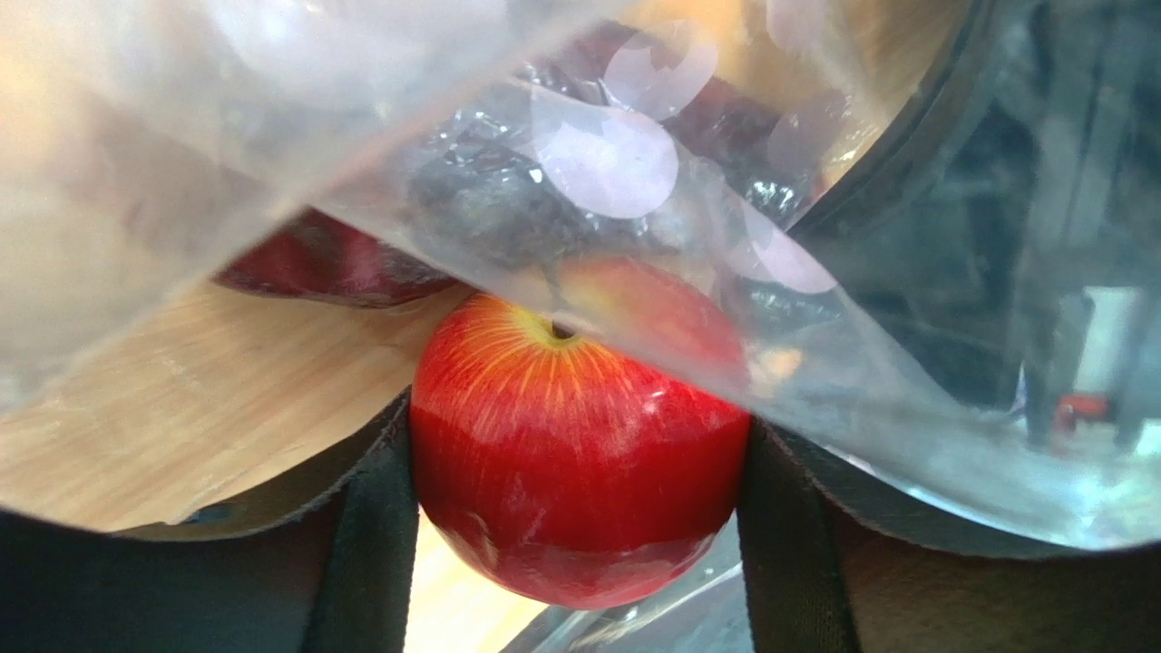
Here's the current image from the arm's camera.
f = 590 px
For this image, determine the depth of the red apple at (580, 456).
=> 0.105 m
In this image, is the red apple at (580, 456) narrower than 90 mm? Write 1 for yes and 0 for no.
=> 1
